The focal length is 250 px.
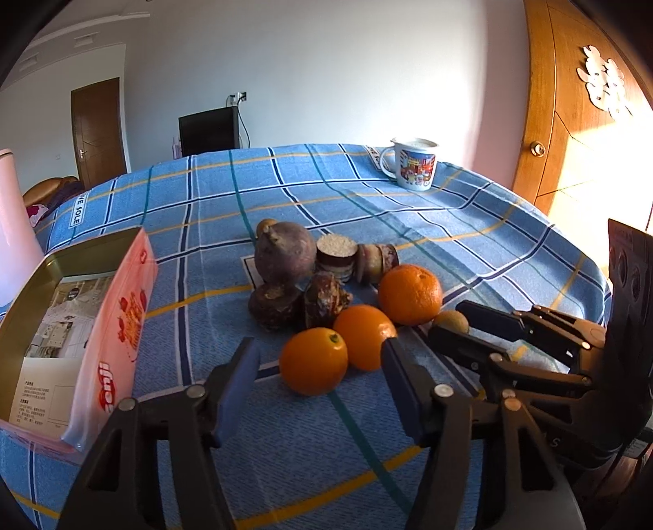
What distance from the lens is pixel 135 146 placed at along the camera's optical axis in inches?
100.66

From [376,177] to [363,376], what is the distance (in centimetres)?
43.5

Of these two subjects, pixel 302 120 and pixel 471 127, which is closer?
pixel 471 127

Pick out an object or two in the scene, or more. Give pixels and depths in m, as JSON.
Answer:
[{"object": "open pink tin", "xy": [106, 310], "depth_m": 0.105}, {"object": "blue checked tablecloth", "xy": [469, 228], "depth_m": 0.322}]

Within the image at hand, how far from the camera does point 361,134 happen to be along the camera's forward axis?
1124mm

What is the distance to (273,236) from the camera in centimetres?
16.4

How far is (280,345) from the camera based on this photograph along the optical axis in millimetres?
151

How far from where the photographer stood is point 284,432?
0.348ft

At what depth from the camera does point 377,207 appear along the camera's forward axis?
0.33 metres

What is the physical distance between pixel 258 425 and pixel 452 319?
0.437ft

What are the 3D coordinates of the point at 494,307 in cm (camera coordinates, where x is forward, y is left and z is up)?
(18.0, -15.5, -2.5)

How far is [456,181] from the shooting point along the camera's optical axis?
1.395 ft

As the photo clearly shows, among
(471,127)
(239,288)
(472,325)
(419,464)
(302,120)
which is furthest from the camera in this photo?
(302,120)

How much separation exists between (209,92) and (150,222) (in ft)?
6.30

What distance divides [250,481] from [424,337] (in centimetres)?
14.1

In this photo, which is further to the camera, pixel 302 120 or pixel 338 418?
pixel 302 120

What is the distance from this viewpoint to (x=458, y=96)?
0.76 meters

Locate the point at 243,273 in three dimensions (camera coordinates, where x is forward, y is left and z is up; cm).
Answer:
(20.7, 6.5, 0.5)
